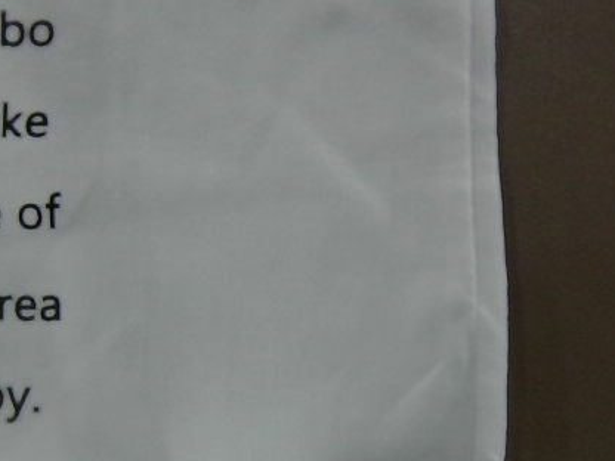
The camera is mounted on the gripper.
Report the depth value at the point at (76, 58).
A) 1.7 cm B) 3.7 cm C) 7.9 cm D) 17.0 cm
D

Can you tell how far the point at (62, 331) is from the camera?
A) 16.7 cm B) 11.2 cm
A

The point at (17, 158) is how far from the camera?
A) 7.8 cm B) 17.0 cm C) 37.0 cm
B

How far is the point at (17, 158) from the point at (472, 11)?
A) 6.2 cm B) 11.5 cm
B

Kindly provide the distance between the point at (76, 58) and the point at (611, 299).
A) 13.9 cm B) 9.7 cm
A

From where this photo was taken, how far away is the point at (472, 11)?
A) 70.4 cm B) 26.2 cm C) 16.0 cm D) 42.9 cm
C

